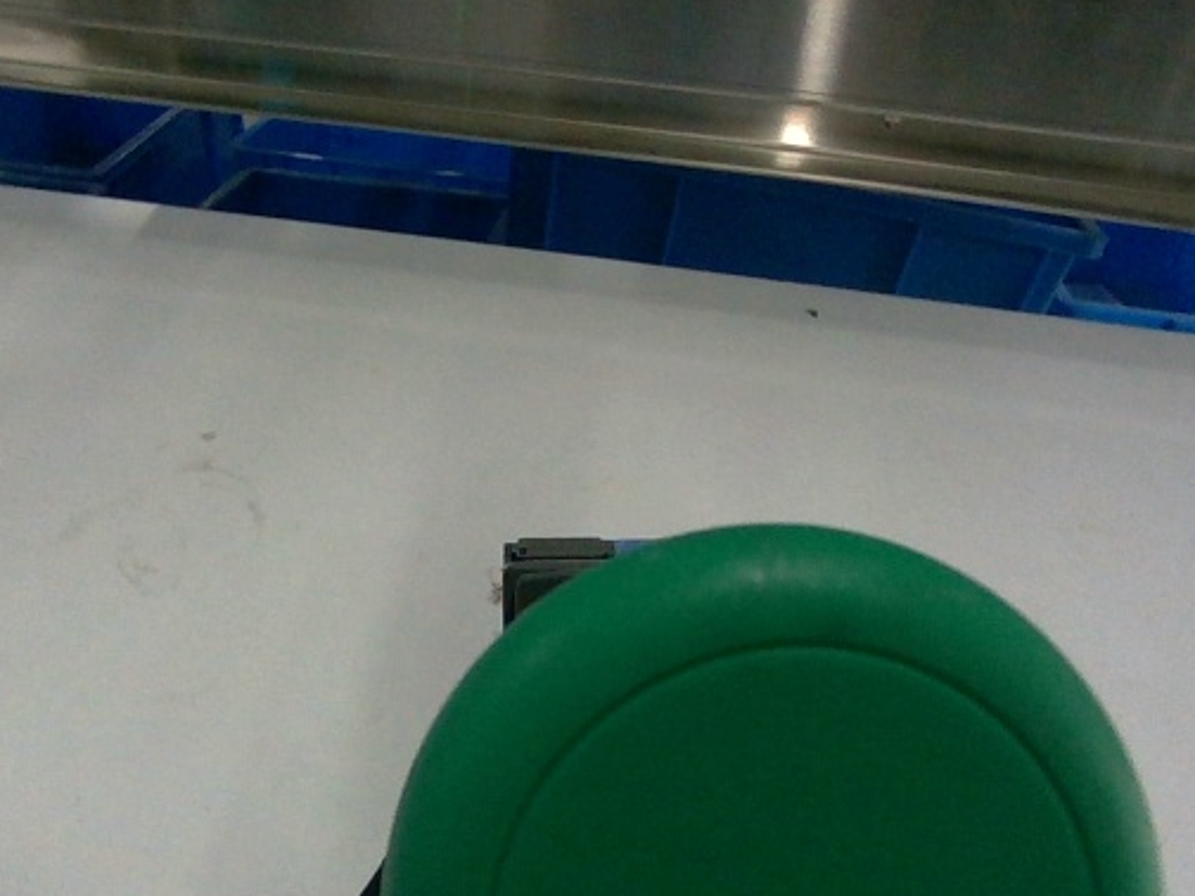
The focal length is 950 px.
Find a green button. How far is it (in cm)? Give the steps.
Location: (769, 818)
Edge pixels: (399, 807), (1148, 807)
Size in pixels = 1148 - 399 = 749 px
Real size ~ 5.7 cm
Distance from the camera = focal length * real size / size in pixels = 950 * 5.7 / 749 = 7.2 cm
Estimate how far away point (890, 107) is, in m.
0.41
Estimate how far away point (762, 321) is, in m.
0.49
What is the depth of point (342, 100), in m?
0.44
